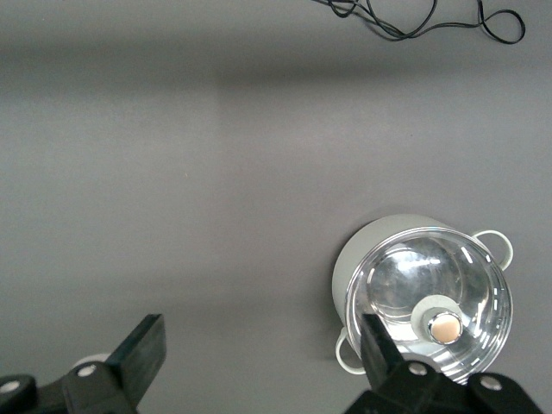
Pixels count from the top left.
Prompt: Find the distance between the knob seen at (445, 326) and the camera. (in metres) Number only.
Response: 0.422

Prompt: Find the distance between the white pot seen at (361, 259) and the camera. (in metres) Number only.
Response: 0.490

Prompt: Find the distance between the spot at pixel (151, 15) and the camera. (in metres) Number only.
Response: 0.568

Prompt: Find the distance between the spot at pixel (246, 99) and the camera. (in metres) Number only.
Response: 0.582

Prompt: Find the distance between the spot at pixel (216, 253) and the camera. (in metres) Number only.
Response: 0.613

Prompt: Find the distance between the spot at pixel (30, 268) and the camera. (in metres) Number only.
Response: 0.619

